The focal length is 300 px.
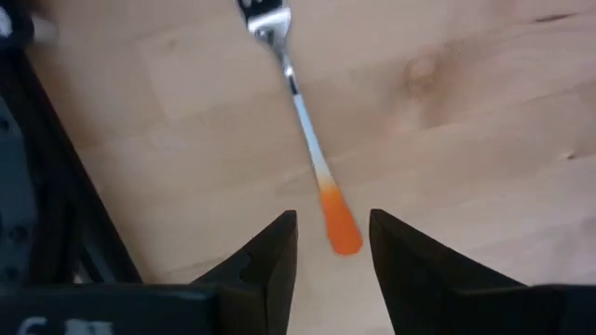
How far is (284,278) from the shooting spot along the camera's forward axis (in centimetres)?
8.4

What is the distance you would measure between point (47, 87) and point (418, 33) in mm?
203

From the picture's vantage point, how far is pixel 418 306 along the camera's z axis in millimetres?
68

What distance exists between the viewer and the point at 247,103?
0.169m

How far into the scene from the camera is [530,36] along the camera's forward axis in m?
0.167

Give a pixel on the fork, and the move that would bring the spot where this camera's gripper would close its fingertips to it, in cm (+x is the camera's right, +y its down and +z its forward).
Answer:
(340, 221), offset (1.5, 1.3, 8.3)

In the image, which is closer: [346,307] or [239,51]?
[239,51]

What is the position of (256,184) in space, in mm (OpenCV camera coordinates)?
(-27, 9, 183)

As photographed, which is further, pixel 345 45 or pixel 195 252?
pixel 195 252

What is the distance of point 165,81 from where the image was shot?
0.539 feet

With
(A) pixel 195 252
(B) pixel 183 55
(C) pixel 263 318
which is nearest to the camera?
(C) pixel 263 318

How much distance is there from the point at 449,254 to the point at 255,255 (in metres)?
0.045

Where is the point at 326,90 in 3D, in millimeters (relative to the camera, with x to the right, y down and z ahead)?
(14, -45, 169)

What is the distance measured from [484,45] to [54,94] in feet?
0.780

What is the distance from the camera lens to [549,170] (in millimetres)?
190

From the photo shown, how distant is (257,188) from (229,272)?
0.403ft

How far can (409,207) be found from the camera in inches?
7.57

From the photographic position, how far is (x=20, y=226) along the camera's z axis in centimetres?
13.8
